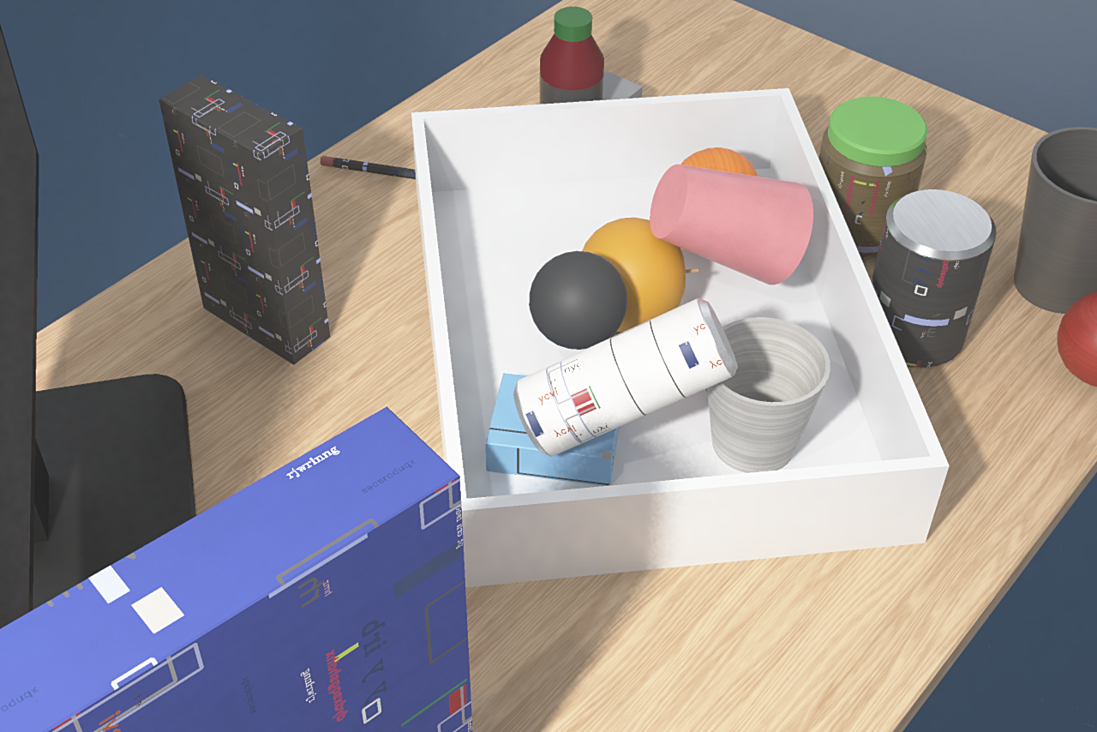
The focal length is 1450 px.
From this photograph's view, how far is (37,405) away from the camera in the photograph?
993 millimetres

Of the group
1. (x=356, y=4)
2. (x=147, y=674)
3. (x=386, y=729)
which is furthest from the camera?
(x=356, y=4)

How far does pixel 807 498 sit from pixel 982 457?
0.170 metres

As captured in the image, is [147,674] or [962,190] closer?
[147,674]

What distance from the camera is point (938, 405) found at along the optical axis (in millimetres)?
1016

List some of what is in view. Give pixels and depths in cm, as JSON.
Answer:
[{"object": "box", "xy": [248, 216], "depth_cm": 95.7}]

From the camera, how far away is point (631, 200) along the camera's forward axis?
116.9 centimetres

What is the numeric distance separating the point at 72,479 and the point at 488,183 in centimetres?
41.2

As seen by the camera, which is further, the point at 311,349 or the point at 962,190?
the point at 962,190

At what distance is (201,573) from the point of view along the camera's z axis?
1.787ft

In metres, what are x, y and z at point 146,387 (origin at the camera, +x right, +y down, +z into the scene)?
(-0.279, 0.015, 1.006)

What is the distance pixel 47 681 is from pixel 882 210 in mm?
751

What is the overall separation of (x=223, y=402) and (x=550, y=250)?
27.9 cm

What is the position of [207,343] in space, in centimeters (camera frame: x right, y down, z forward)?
(-24.7, -1.6, 105.2)

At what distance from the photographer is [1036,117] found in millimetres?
2804

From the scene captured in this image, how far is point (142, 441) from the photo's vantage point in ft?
3.183

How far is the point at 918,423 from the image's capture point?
901 mm

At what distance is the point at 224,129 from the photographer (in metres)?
0.923
